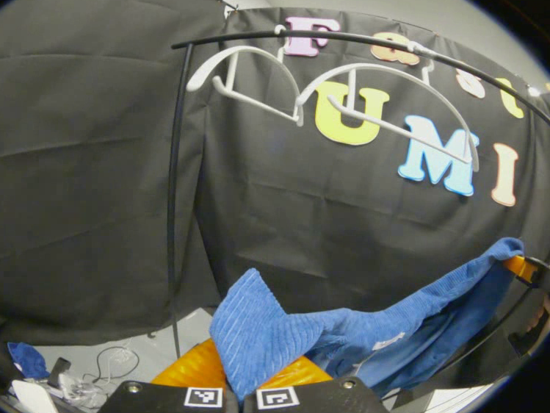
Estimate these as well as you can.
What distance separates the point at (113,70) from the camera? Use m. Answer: roughly 0.574 metres
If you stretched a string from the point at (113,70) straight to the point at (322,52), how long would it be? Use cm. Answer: roughly 93.2 centimetres
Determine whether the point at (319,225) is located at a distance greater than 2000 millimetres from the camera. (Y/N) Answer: N
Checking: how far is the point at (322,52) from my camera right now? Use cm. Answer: roughly 88.9 centimetres
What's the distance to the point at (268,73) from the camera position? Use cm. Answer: roughly 96.0 centimetres
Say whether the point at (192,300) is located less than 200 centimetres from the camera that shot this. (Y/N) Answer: Y
